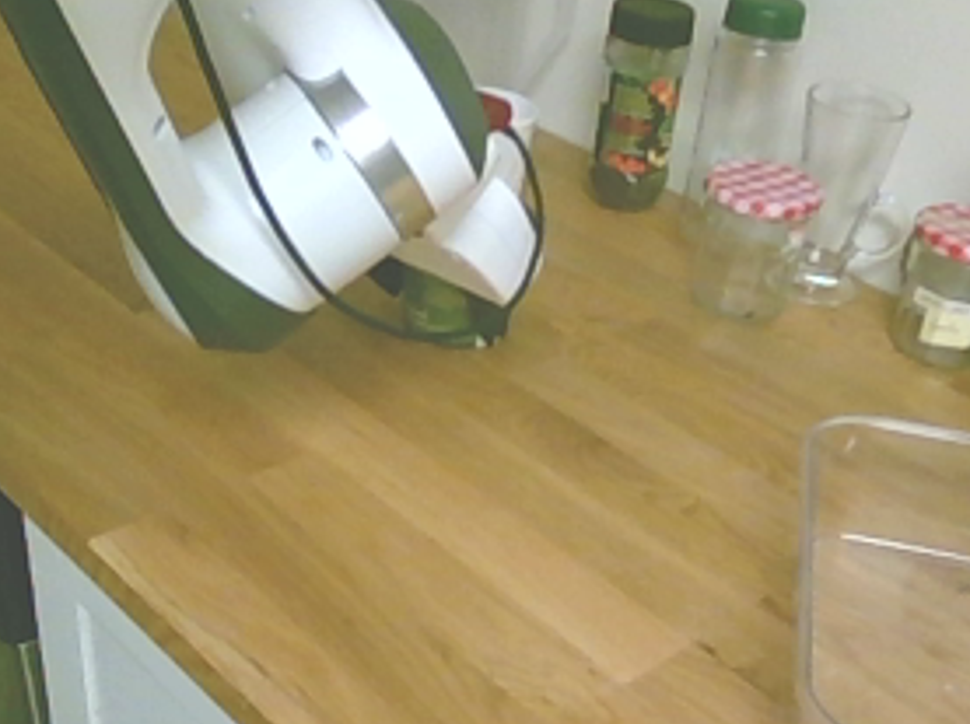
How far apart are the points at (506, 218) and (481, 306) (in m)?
0.102
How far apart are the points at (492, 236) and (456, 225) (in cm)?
2.8
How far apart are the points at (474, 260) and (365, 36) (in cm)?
13.2
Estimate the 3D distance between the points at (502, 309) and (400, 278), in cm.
9.6
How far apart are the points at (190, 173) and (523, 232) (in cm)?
21.4
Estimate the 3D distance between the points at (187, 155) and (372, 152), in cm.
9.1
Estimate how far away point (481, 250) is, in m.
0.744
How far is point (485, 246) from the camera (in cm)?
74.5
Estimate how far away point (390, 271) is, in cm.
92.2
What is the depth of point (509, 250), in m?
0.759
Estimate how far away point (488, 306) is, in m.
0.852
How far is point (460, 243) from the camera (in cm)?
73.8
